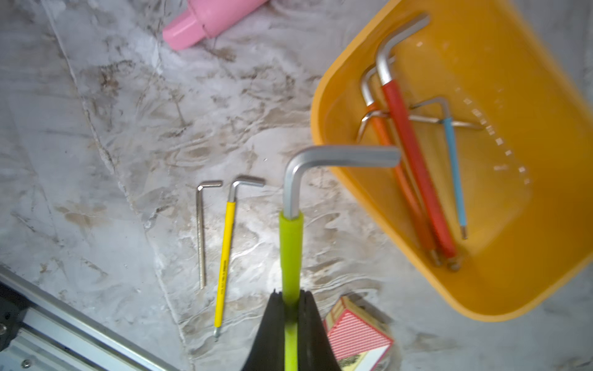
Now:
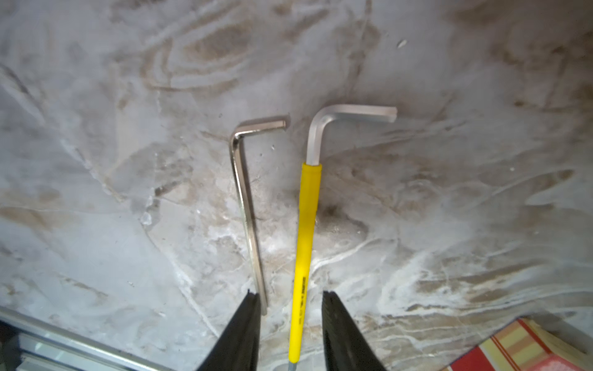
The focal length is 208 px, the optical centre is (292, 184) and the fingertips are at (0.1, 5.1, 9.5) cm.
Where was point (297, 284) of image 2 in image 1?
[221, 266]
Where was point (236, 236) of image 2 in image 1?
[193, 237]
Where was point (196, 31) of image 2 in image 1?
[190, 147]
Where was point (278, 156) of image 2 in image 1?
[218, 197]
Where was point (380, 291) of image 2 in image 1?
[267, 276]
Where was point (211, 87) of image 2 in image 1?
[193, 166]
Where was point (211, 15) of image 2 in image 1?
[197, 143]
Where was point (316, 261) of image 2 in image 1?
[233, 254]
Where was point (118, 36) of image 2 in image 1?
[159, 145]
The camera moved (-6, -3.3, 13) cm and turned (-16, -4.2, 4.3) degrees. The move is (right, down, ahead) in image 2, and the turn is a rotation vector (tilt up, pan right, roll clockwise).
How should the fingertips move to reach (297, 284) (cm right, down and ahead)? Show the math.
In image 1: (221, 266)
Lens distortion: small
With the camera's turn undone = (221, 266) rotated by (16, 4.2, -4.3) degrees = (246, 207)
Shift in y = 207 - 284 = -77 px
Pixels from centre = 207 - 184 = 23 px
Depth = (focal length * move down - pixels from centre * move ahead) / shift = (208 * (-3.3) - 23 * 13) / (-77) = (-686.4 - 299) / (-77) = -985.4 / (-77) = 12.8 cm
Right of the camera: about 0.3 cm
Down from the camera: about 5.8 cm
Offset = (right, down, depth) - fingertips = (0.3, 5.8, 12.8) - (0.1, 5.1, 9.5) = (0.2, 0.7, 3.3) cm
Between the fingers? no
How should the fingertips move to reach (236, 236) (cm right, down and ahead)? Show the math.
In image 1: (193, 237)
Lens distortion: small
With the camera's turn undone = (193, 237) rotated by (16, 4.2, -4.3) degrees = (216, 183)
Shift in y = 183 - 236 = -53 px
Pixels from centre = 183 - 184 = -1 px
Depth = (focal length * move down - pixels from centre * move ahead) / shift = (208 * (-3.3) - (-1) * 13) / (-53) = (-686.4 - (-13)) / (-53) = -673.4 / (-53) = 12.7 cm
Right of the camera: about -3.4 cm
Down from the camera: about 2.9 cm
Offset = (right, down, depth) - fingertips = (-3.4, 2.9, 12.7) - (0.1, 5.1, 9.5) = (-3.5, -2.2, 3.2) cm
Between the fingers? no
